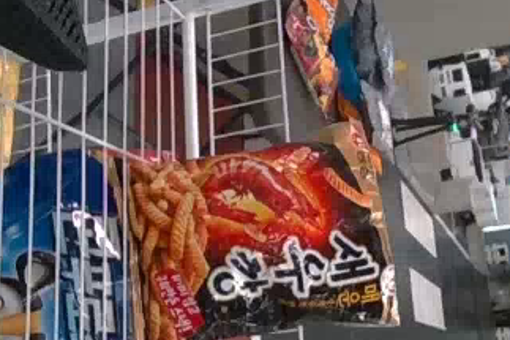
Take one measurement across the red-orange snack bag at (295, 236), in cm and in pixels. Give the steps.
Real size ≈ 19.3 cm
Edges: (137, 263), (383, 222)
Size in the image = sqrt((383 - 137)^2 + (263 - 222)^2) = 249 px
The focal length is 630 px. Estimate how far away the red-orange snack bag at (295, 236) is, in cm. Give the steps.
Depth = focal length * real size / size in the image = 630 * 19.3 / 249 = 48.8 cm
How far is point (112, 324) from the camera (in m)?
0.509
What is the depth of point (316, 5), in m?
1.583
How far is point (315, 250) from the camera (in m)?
0.476
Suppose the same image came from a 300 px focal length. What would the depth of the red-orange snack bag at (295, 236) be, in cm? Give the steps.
Depth = focal length * real size / size in the image = 300 * 19.3 / 249 = 23.3 cm
